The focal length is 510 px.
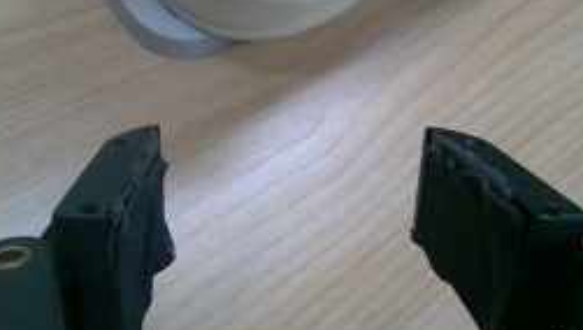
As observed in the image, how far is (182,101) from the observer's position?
181 mm

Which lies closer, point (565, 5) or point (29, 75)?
point (29, 75)

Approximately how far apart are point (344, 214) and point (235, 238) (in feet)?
0.136

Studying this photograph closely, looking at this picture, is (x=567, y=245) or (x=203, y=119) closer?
(x=567, y=245)

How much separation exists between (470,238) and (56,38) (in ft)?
0.511

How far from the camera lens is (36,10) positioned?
0.582 ft

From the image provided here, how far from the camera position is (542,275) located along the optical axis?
7.8cm

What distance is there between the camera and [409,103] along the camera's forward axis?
21.4cm

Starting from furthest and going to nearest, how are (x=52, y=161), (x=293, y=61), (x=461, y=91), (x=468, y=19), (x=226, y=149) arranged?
(x=468, y=19) → (x=461, y=91) → (x=293, y=61) → (x=226, y=149) → (x=52, y=161)

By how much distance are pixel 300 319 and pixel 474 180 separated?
0.093 m

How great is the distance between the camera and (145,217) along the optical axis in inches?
3.42

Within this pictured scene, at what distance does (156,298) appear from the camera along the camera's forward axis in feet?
0.498

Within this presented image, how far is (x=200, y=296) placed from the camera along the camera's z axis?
15.6 centimetres

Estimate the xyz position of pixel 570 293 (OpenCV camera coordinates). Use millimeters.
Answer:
(41, 19, 79)

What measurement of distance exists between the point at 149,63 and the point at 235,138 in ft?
0.140

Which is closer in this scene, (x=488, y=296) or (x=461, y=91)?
(x=488, y=296)

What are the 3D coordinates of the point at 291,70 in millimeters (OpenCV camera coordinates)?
(-1, -38, 202)

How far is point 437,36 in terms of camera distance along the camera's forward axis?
235mm

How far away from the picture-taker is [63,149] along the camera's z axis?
0.526 feet

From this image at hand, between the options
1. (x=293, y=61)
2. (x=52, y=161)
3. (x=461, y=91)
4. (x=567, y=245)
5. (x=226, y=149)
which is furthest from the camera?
(x=461, y=91)

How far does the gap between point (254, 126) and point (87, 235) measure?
0.120 metres

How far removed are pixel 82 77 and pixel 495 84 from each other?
0.175 m

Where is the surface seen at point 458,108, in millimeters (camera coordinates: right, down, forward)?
(70, -24, 221)
